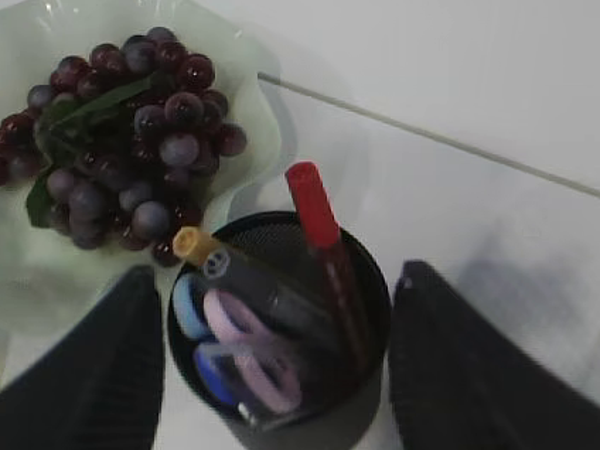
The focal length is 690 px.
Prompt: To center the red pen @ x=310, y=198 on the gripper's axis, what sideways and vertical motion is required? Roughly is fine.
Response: 2 centimeters right; 5 centimeters down

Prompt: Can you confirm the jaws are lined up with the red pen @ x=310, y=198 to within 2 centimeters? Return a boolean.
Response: false

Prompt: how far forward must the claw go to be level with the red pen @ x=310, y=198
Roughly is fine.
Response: roughly 12 centimeters

